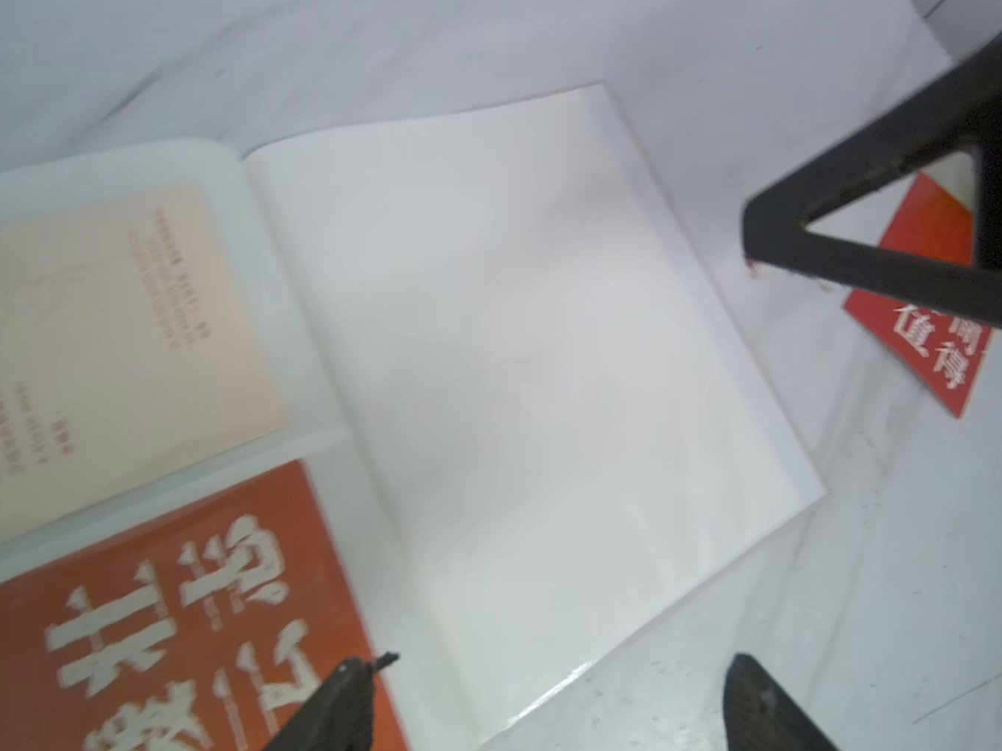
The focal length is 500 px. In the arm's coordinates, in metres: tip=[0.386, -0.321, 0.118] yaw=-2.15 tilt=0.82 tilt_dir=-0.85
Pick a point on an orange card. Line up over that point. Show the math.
Orange card: pixel (70, 706)
Where the gripper would land: (456, 625)
Gap right in the picture ≈ -0.106 m
Gap up in the picture ≈ -0.014 m
Picture right, in the arm's axes = (cos(yaw), sin(yaw)) = (cos(-2.15), sin(-2.15)) = (-0.547, -0.837)
Picture up, in the arm's axes = (-sin(yaw), cos(yaw)) = (0.837, -0.547)
Move = gap right × picture right + gap up × picture up = -0.106 × (-0.547, -0.837) + (-0.014) × (0.837, -0.547) = (0.046, 0.096) m
New position = tip + move = (0.386, -0.321) + (0.046, 0.096) = (0.432, -0.225) m
Length of the move = √(0.046² + 0.096²) = 0.106 m
Already lined up (within 0.02 m)? 0.106 ≥ 0.02, so no
